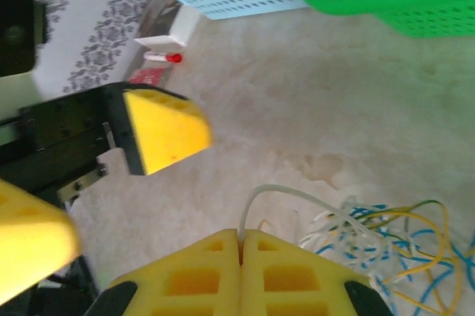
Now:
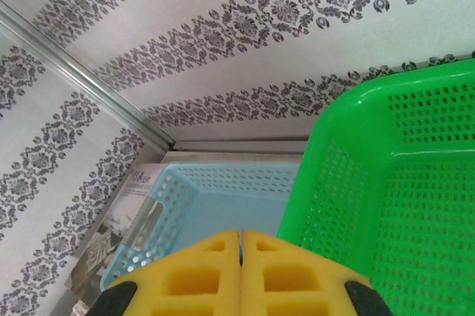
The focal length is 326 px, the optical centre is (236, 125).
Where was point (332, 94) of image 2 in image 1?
out of view
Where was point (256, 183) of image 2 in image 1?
out of view
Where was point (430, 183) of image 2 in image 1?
out of view
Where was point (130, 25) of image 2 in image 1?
out of view
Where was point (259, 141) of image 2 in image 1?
out of view
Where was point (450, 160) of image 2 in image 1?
out of view
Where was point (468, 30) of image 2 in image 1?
out of view
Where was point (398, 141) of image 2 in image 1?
out of view
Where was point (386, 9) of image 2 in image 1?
out of view
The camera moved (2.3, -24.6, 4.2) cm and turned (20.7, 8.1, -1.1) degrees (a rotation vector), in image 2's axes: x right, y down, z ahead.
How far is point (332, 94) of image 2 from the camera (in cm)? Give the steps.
Match in image 1: out of view, so can't triangulate
Depth by eye: about 41.2 cm
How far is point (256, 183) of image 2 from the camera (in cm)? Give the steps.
Match in image 1: out of view, so can't triangulate
Depth by eye: about 44.5 cm
